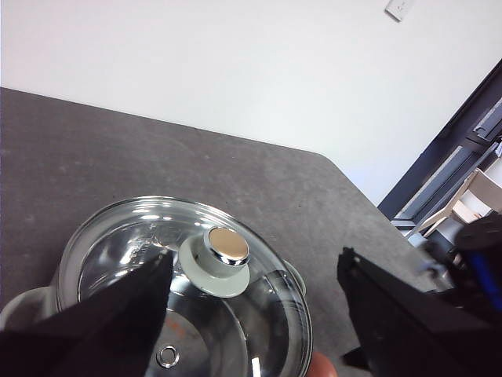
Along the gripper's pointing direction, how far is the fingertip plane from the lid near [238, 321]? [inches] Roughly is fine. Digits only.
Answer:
9
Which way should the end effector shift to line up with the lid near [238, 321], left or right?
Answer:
left
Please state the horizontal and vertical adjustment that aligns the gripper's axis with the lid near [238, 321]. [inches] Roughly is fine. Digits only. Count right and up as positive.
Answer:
(-1, -9)
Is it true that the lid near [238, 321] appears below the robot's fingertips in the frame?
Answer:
yes
